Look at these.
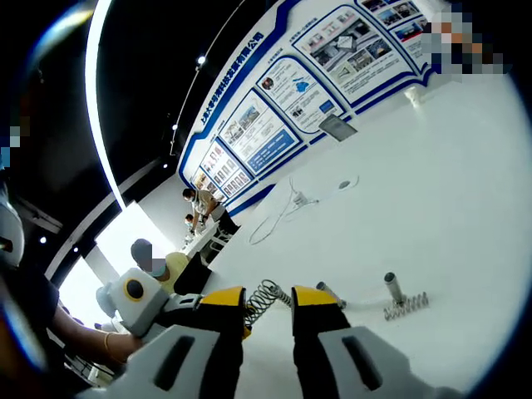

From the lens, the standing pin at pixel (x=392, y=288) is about 11.9 centimetres away.
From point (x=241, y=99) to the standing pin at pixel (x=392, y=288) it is 277.6 centimetres.
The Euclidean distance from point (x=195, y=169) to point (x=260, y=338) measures 436.5 centimetres.
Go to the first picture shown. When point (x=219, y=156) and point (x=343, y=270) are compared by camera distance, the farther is point (x=219, y=156).
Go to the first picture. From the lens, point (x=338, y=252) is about 28.6 centimetres away.
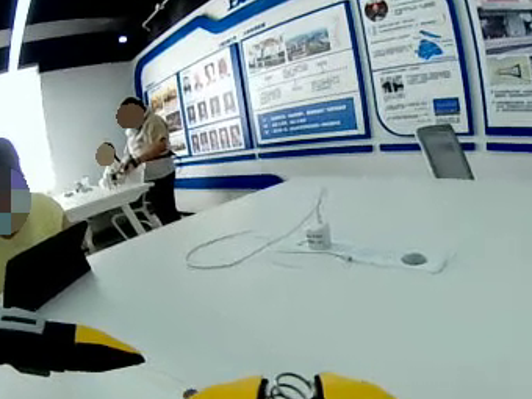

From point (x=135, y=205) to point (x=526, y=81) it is 280.6 centimetres.
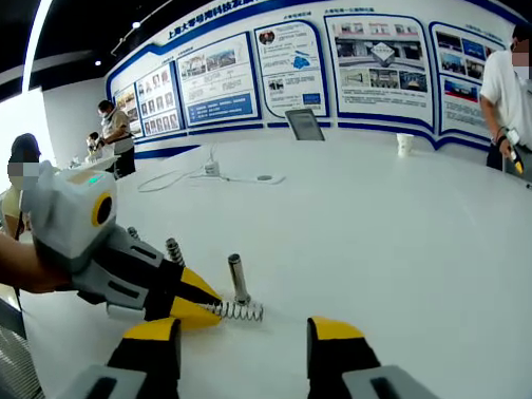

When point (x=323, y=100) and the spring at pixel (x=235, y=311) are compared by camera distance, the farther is point (x=323, y=100).
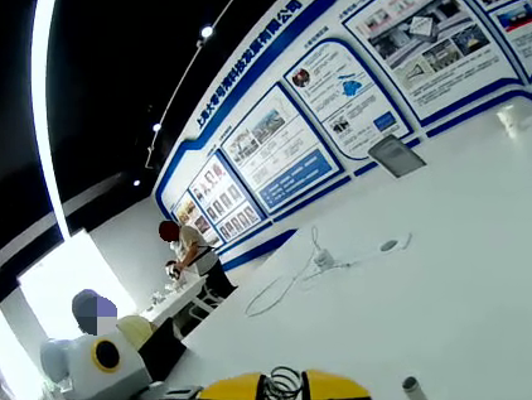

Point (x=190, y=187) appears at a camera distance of 408.4 centimetres.
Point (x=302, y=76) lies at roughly 224.5 centimetres from the camera.
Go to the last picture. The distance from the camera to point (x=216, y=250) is 446.9 centimetres.
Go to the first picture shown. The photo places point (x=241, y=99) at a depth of 226.5 centimetres.
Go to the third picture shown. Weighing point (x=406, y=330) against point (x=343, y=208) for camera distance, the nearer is point (x=406, y=330).
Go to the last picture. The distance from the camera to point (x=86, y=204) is 433.3 centimetres.
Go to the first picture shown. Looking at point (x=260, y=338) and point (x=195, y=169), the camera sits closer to point (x=260, y=338).
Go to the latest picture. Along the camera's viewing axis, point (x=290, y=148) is 268.1 centimetres out.
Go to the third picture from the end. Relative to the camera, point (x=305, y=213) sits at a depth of 79.0 centimetres.
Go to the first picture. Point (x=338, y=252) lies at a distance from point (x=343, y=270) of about 4.7 centimetres.
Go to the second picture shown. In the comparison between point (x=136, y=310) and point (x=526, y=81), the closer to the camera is point (x=136, y=310).
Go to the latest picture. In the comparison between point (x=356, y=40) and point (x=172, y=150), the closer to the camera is point (x=356, y=40).
